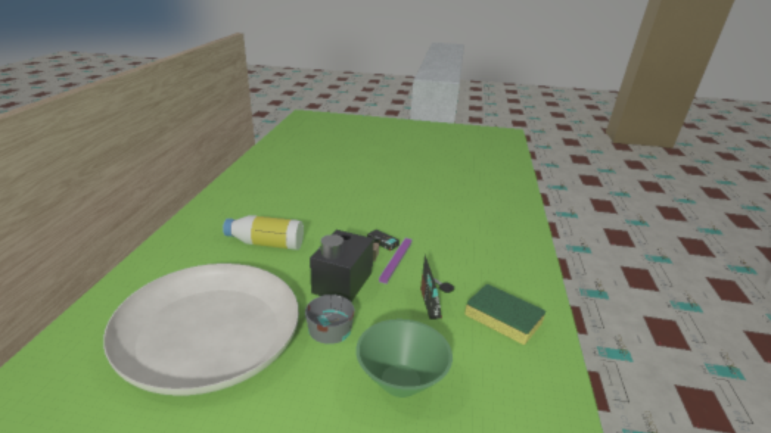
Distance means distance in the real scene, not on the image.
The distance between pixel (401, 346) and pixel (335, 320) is 109 mm.
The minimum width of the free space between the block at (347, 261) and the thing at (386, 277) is 18 mm.
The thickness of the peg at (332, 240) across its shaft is 31 mm.
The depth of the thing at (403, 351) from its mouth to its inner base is 45 mm.
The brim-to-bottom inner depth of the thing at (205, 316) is 28 mm.
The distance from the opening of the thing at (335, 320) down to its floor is 27 mm.
